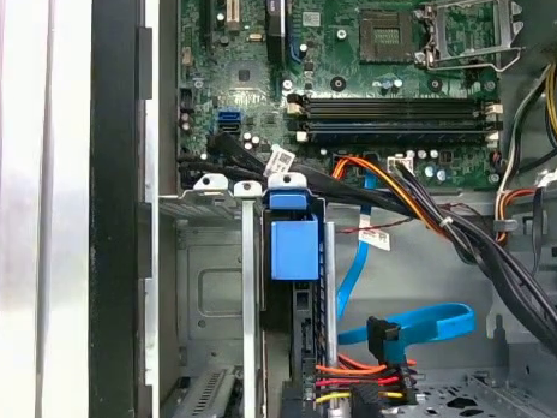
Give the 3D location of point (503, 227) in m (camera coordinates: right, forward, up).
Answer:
(0.160, 0.331, -0.013)

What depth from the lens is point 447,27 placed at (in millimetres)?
369

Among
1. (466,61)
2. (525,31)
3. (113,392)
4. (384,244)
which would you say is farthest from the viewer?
(466,61)

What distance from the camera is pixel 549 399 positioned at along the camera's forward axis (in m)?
0.30

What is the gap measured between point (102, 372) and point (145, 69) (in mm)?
129

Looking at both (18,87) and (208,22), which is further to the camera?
(18,87)

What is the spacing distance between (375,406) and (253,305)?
9.5 cm

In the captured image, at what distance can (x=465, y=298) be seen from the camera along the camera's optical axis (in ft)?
1.22

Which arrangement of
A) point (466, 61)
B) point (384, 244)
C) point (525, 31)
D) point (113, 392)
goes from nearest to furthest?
point (113, 392) → point (384, 244) → point (525, 31) → point (466, 61)

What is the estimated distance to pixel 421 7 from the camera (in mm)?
369

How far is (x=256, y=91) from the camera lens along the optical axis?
0.37m

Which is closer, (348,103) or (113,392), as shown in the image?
(113,392)

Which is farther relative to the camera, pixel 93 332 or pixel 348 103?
pixel 348 103

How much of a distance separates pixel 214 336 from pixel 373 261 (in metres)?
0.14

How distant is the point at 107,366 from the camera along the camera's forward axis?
0.637ft

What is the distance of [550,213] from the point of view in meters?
0.29

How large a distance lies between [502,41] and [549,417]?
25.9 cm

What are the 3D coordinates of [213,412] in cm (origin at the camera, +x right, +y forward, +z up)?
(-3.5, 25.8, -11.1)

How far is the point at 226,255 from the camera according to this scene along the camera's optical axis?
1.218 feet

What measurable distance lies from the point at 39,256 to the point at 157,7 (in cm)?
24.5

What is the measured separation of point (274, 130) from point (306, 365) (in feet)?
0.65

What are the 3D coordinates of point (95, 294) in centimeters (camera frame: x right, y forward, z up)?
(-7.5, 19.7, -3.5)

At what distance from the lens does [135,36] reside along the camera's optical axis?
20.6 cm
